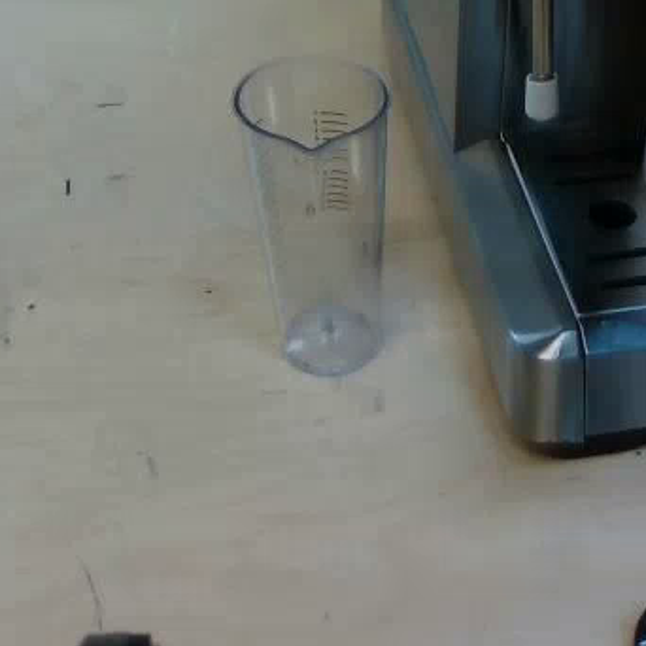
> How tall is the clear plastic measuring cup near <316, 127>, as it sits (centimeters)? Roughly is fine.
11 cm.
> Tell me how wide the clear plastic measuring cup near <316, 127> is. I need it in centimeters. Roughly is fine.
4 cm.
